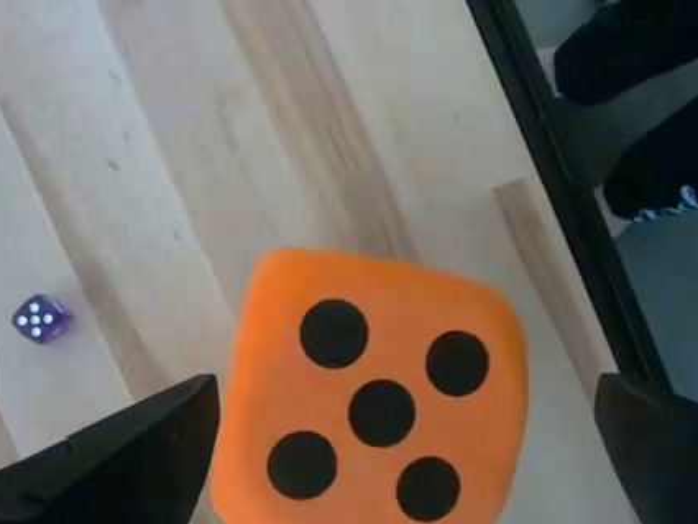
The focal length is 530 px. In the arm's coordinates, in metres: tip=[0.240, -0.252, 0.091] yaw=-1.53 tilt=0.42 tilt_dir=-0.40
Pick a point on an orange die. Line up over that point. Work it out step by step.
Orange die: at (375, 413)
Going straight down, the gripper lands at: (386, 380)
Gap right in the image ≈ -0.003 m
Gap up in the image ≈ -0.008 m
Image right, in the arm's axes = (cos(yaw), sin(yaw)) = (cos(-1.53), sin(-1.53)) = (0.041, -0.999)
Image up, in the arm's axes = (-sin(yaw), cos(yaw)) = (0.999, 0.041)
Move = gap right × image right + gap up × image up = -0.003 × (0.041, -0.999) + (-0.008) × (0.999, 0.041) = (-0.008, 0.003) m
New position = tip + move = (0.240, -0.252) + (-0.008, 0.003) = (0.232, -0.249) m
Distance to move = √((-0.008)² + 0.003²) = 0.009 m
Already lined up (within 0.02 m)? 0.009 < 0.02, so yes
